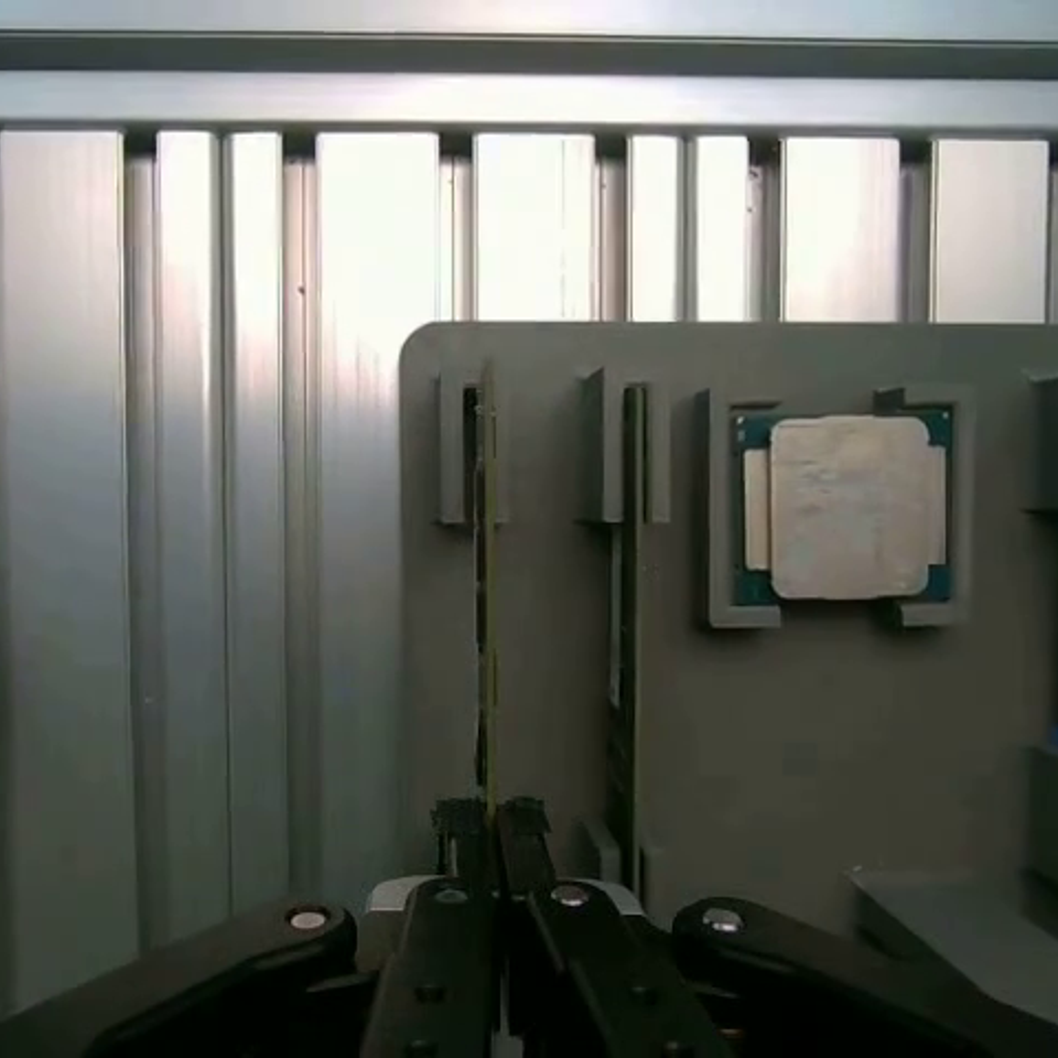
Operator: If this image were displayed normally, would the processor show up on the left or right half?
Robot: Right
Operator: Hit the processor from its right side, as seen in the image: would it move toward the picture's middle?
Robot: Yes
